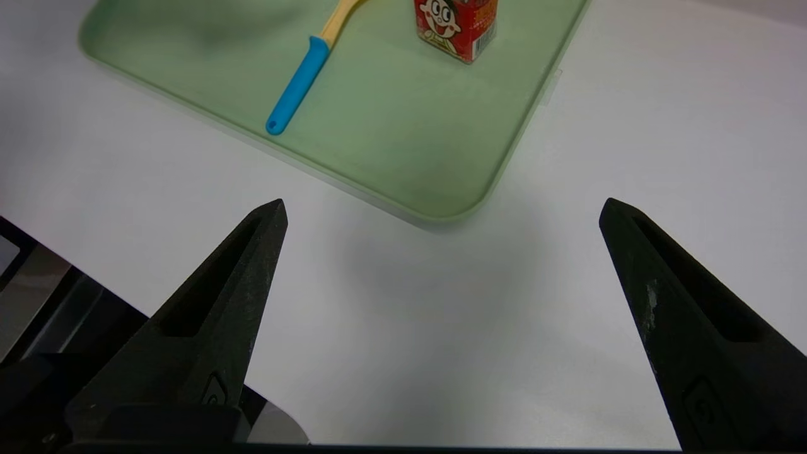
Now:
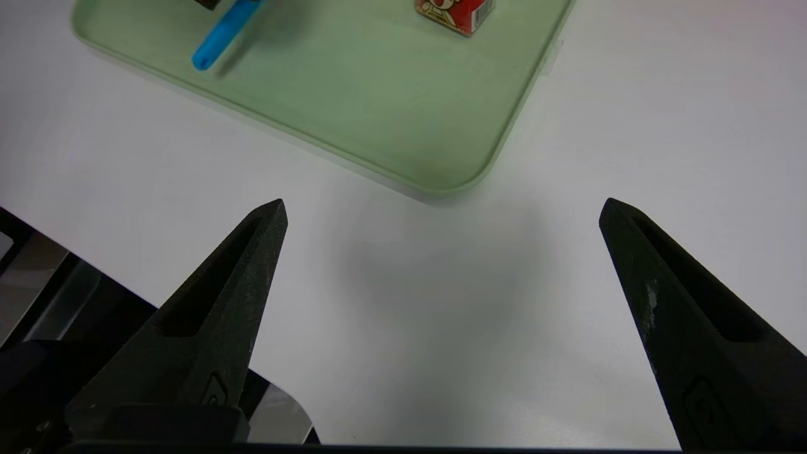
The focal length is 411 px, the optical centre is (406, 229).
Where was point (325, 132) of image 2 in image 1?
[327, 156]
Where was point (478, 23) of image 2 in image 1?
[478, 51]
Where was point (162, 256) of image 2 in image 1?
[165, 277]
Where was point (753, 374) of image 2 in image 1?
on the gripper
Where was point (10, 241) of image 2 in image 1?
[17, 249]
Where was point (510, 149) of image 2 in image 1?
[509, 177]
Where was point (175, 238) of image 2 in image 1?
[178, 259]
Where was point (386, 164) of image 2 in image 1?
[387, 190]
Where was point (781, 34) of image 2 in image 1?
[775, 69]
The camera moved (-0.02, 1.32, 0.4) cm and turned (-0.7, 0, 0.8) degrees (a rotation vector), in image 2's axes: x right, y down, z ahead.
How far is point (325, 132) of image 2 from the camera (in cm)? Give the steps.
Same point in image 1: (327, 156)
Lens distortion: small
With the camera's turn undone = (327, 156) rotated by (0.7, 0, -0.8) degrees = (326, 152)
Parallax in y = 152 − 132 = 20 px
Pixels from centre = 152 − 229 = -77 px
Depth = (focal length × move down − pixels from centre × move ahead) ÷ parallax = (411 × 1.32 − (-77) × 0.4) ÷ 20 = (542.52 − (-30.8)) ÷ 20 = 573.32 ÷ 20 = 28.7 cm
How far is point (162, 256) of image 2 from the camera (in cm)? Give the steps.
Same point in image 1: (165, 277)
Lens distortion: small
With the camera's turn undone = (165, 277) rotated by (0.7, 0, -0.8) degrees = (166, 275)
Parallax in y = 275 − 256 = 19 px
Pixels from centre = 275 − 229 = 46 px
Depth = (focal length × move down − pixels from centre × move ahead) ÷ parallax = (411 × 1.32 − 46 × 0.4) ÷ 19 = (542.52 − 18.4) ÷ 19 = 524.12 ÷ 19 = 27.6 cm
